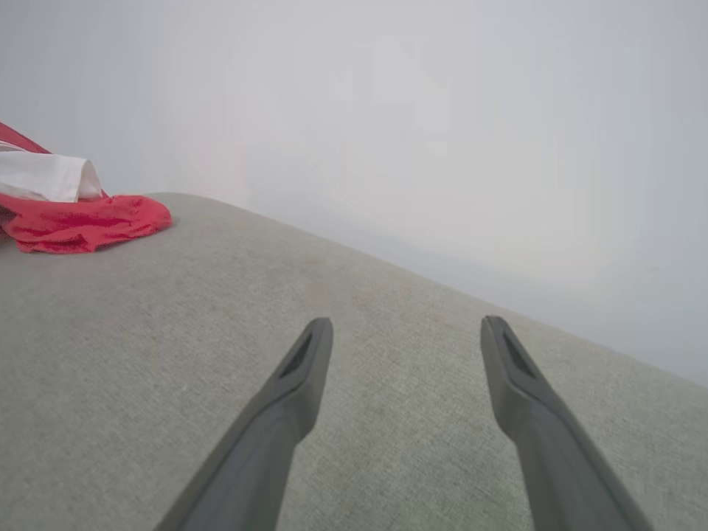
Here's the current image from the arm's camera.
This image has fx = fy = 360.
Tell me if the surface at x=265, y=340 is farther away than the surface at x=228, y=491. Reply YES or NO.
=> YES
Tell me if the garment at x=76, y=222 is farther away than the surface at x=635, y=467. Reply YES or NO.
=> YES
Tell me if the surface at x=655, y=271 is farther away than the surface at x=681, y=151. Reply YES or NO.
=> YES
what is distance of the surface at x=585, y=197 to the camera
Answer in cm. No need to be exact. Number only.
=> 31
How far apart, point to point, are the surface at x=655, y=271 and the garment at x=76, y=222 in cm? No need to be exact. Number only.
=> 56
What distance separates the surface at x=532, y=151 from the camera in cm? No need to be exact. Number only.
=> 32
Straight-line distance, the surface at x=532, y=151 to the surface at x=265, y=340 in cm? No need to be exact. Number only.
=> 28
